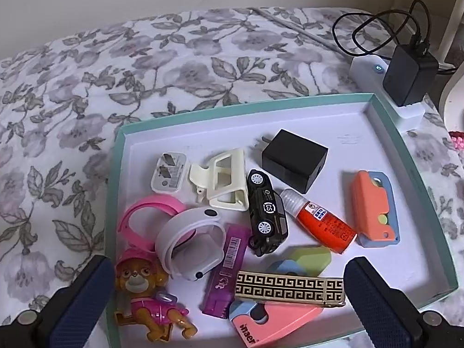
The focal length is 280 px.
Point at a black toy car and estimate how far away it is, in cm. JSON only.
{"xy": [266, 214], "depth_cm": 21.8}
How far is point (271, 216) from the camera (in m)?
0.217
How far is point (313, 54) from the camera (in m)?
0.371
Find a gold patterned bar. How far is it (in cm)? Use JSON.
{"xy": [288, 286], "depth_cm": 18.6}
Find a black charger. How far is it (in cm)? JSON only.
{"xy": [294, 159], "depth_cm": 24.8}
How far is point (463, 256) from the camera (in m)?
0.207
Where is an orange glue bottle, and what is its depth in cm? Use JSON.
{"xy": [322, 223], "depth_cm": 22.1}
